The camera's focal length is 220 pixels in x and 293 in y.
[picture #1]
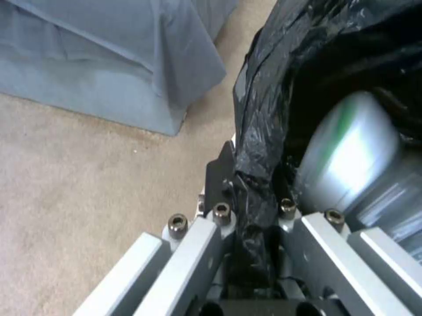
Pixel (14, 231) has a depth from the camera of 48.6 cm.
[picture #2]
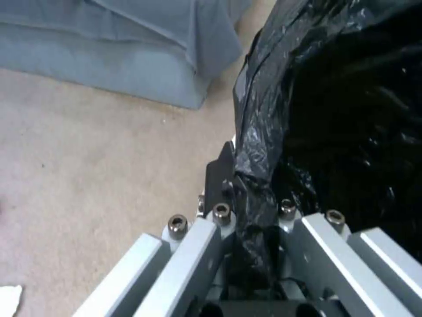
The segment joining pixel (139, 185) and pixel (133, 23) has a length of 31.1 cm.
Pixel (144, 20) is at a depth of 52.3 cm.
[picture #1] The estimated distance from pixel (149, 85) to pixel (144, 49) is 8.5 cm.
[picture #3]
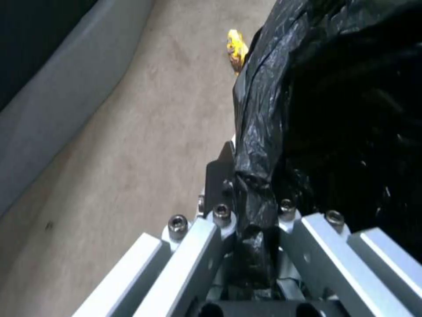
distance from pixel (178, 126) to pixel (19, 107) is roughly 37.5 cm
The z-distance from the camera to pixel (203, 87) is 70.7 cm.
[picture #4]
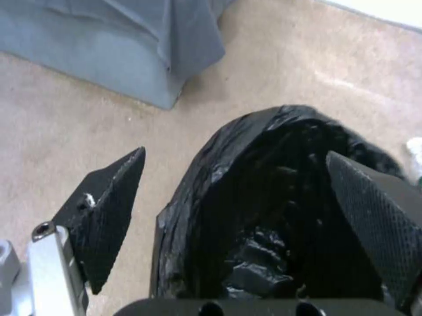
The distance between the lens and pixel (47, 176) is 48.1 cm.
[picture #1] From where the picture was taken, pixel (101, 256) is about 44.6 cm away.
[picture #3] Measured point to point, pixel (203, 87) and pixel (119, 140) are 29.0 cm apart.
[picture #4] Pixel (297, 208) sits 33.7 cm from the camera.
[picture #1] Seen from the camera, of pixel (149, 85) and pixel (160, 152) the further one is pixel (160, 152).
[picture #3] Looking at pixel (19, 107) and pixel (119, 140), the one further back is pixel (119, 140).
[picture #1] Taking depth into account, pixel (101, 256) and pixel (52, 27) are 35.4 cm apart.
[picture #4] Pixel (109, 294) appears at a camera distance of 38.3 cm.
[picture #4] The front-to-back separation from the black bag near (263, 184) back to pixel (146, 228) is 12.2 cm.
